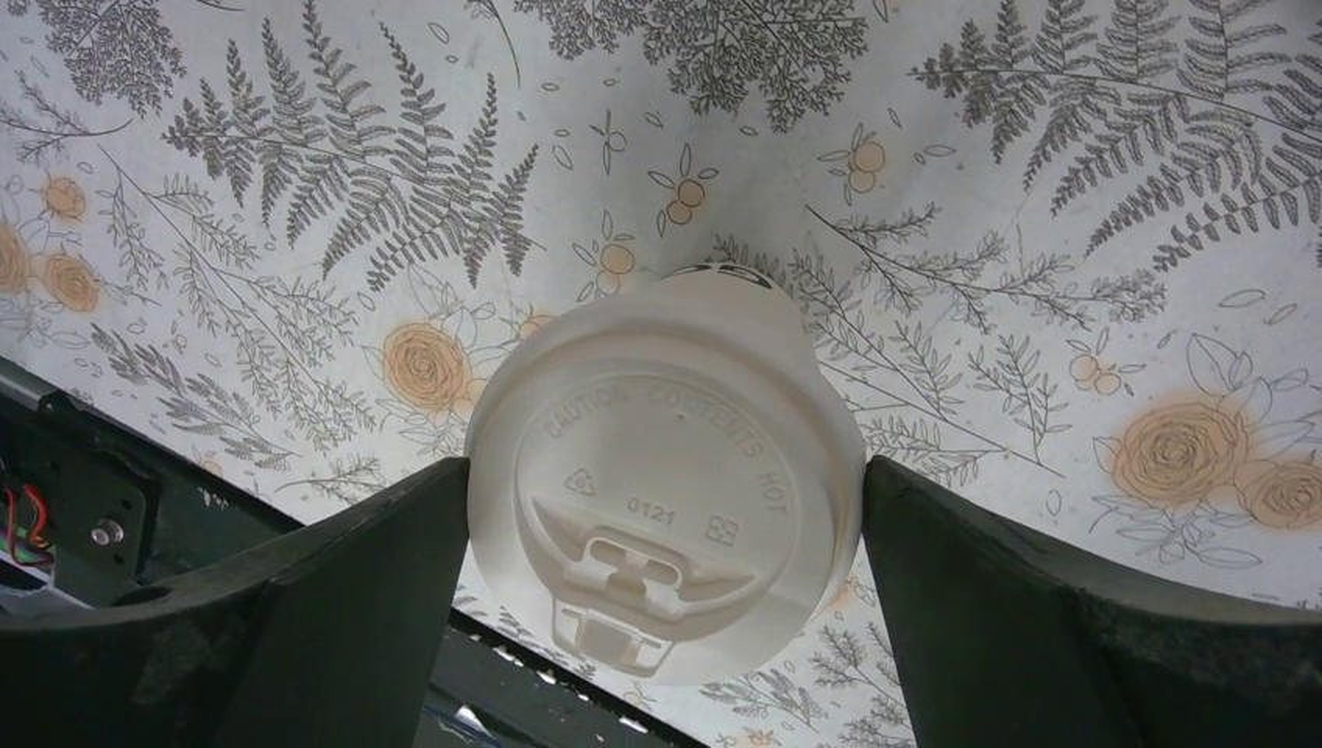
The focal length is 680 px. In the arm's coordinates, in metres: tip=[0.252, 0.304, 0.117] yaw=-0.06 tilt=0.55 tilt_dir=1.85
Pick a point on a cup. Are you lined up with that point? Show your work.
Cup: at (668, 440)
Where the gripper would land: (663, 464)
Offset right in the image ≈ 0.004 m
Offset up in the image ≈ 0.013 m
Image right, in the arm's axes = (cos(yaw), sin(yaw)) = (cos(-0.06), sin(-0.06)) = (0.998, -0.060)
Image up, in the arm's axes = (-sin(yaw), cos(yaw)) = (0.060, 0.998)
Move = offset right × image right + offset up × image up = 0.004 × (0.998, -0.060) + 0.013 × (0.060, 0.998) = (0.005, 0.013) m
Target = tip + move = (0.252, 0.304) + (0.005, 0.013) = (0.257, 0.317) m
Length of the move = √(0.005² + 0.013²) = 0.014 m
Lined up (within 0.02 m)? 0.014 < 0.02, so yes
